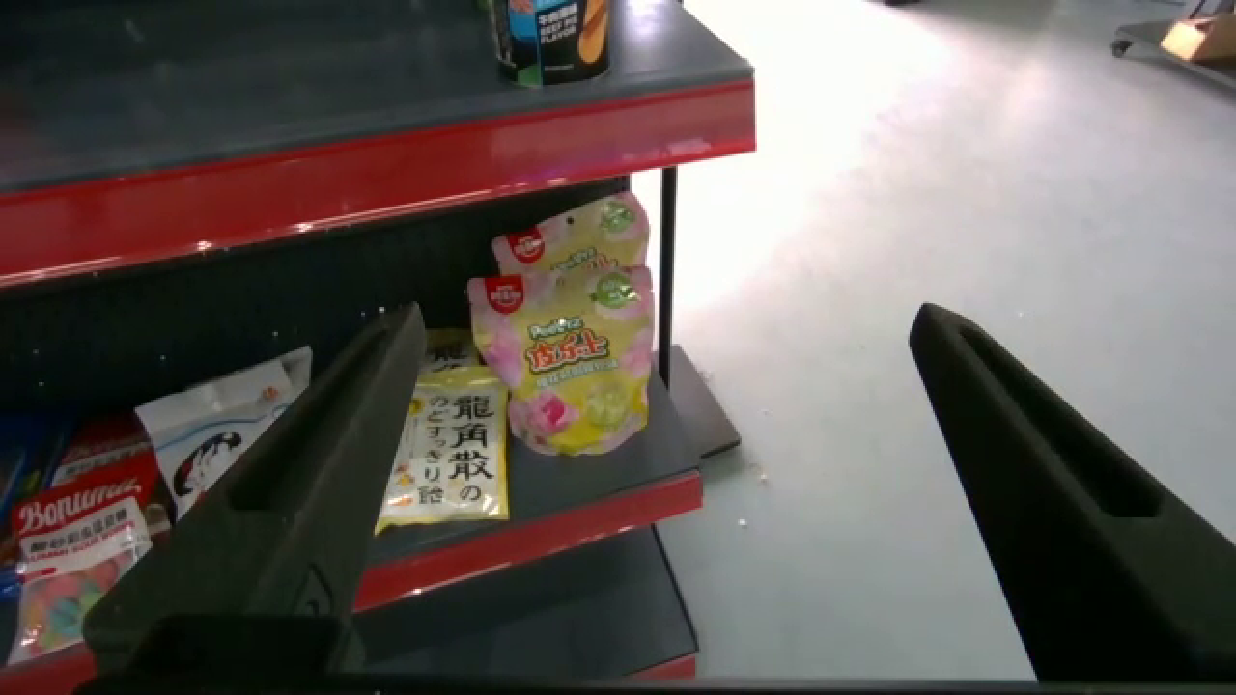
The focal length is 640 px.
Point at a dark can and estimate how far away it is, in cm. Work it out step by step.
Pixel: (551, 31)
Opposite edges: (497, 43), (607, 43)
Size in pixels = 607 - 497 = 110 px
True size ≈ 6.1 cm
Depth = focal length × true size / size in pixels = 640 × 6.1 / 110 = 35.5 cm
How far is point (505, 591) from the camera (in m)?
1.023
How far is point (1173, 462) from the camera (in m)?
1.352
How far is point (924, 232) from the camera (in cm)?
186.7
